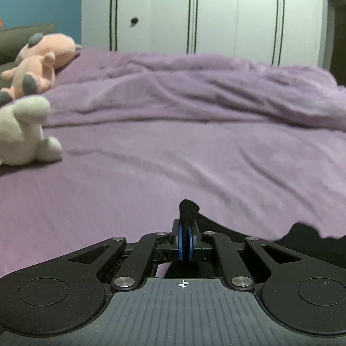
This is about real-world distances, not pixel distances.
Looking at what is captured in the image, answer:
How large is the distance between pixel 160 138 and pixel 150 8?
173.6cm

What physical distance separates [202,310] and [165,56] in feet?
2.837

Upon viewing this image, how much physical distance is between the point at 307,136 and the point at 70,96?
0.719 metres

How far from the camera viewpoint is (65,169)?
0.340m

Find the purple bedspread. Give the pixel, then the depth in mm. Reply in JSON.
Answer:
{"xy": [155, 173], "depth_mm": 327}

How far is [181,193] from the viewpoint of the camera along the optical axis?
28.9 centimetres

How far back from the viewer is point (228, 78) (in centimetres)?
54.7

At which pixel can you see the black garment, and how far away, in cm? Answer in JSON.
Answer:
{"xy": [315, 239], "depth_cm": 18.6}

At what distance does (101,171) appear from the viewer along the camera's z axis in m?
0.333

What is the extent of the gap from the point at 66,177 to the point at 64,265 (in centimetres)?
29.4

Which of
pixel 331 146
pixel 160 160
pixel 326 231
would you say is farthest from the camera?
pixel 331 146

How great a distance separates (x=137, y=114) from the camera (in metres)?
0.513

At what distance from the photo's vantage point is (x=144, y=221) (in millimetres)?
244

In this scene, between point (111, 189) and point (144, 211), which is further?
point (111, 189)

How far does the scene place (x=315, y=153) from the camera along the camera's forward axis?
0.375 m

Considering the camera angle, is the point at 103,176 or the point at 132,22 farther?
the point at 132,22

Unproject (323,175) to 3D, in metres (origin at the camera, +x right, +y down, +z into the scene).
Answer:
(0.295, 0.003, 0.312)

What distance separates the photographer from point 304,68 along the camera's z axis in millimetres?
624

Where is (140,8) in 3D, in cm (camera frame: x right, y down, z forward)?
(-32.9, -154.6, 137.5)
